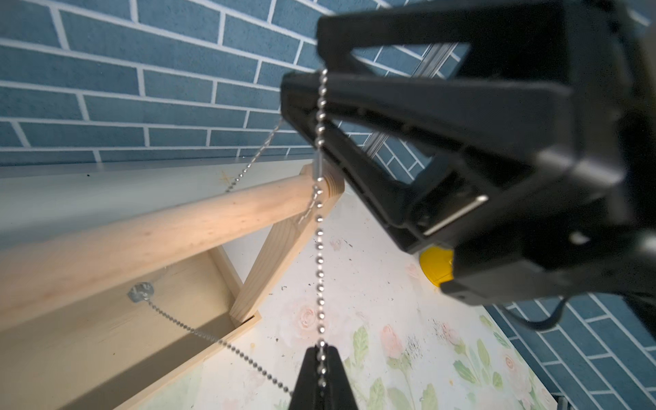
Less than 50 cm between the lens and the spot at (146, 69)?
Answer:
Yes
Estimate the distance between the camera and the spot at (183, 225). Round it.
Answer:
8 cm
Which object has the greater depth, the spot at (141, 354) or the spot at (344, 265)?
Answer:
The spot at (344, 265)
Any idea how far the spot at (141, 354) is from the spot at (146, 69)? Round it.
Answer:
31 cm
Relative to the camera, is the spot at (195, 333) farther off than the spot at (93, 236)?
Answer:
Yes
